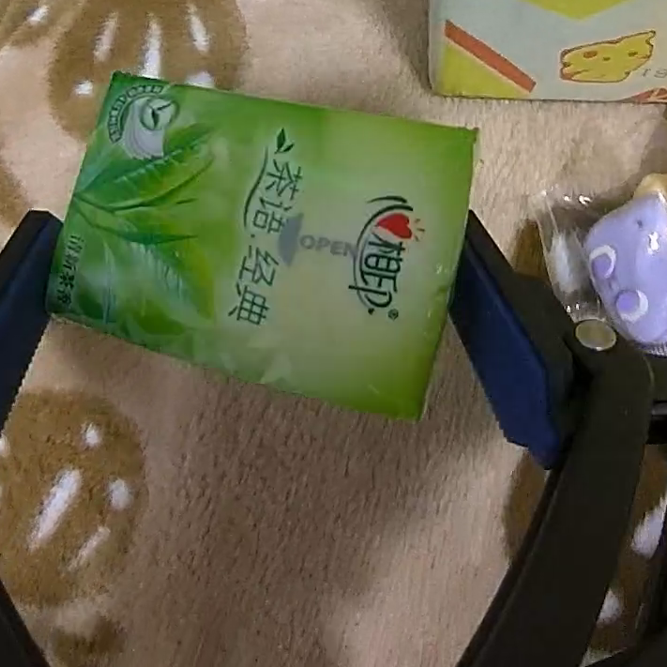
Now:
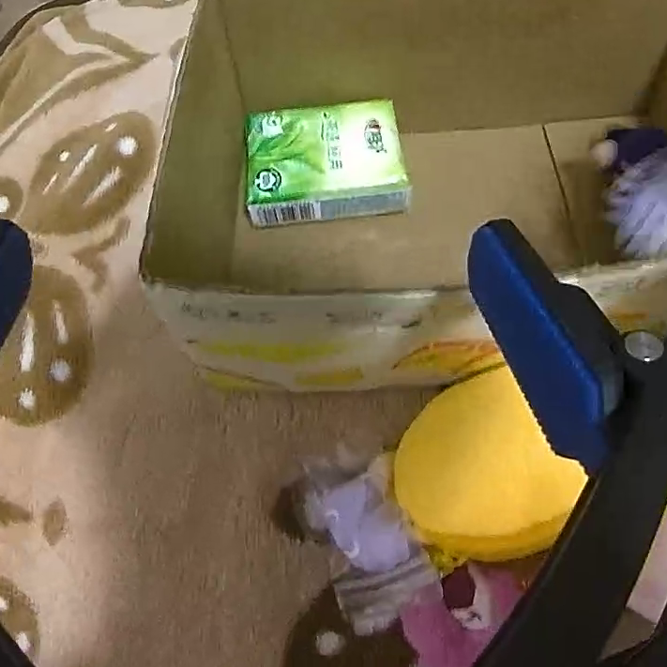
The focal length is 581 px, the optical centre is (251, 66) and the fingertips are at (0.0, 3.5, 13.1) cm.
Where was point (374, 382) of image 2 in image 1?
[648, 76]
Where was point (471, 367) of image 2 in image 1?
out of view
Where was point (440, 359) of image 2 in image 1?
out of view
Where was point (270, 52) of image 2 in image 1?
out of view
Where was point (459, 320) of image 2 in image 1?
out of view
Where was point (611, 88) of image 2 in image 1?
out of view
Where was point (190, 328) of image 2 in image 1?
out of view
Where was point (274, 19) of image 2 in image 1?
out of view
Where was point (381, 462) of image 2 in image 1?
[651, 184]
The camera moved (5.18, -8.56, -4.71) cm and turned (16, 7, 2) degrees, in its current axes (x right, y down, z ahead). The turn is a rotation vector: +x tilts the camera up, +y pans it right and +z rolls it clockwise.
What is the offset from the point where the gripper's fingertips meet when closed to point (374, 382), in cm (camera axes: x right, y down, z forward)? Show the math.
Match in image 1: (648, 76)
Lens distortion: too large to triangulate
Estimated depth ≈ 20.2 cm
Right of the camera ≈ 4.9 cm
Down from the camera ≈ 12.5 cm
Offset = (right, down, depth) - fingertips = (4.9, 12.5, 20.2) - (0.0, 3.5, 13.1) = (4.9, 9.0, 7.1) cm
Would closing now pinch that exact spot? no
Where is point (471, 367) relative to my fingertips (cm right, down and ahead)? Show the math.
Match in image 1: out of view, so can't triangulate
Estimated depth ≈ 18.8 cm
Right of the camera ≈ 8.4 cm
Down from the camera ≈ 11.5 cm
Offset = (right, down, depth) - fingertips = (8.4, 11.5, 18.8) - (0.0, 3.5, 13.1) = (8.4, 8.0, 5.7) cm
Would closing now pinch that exact spot? no
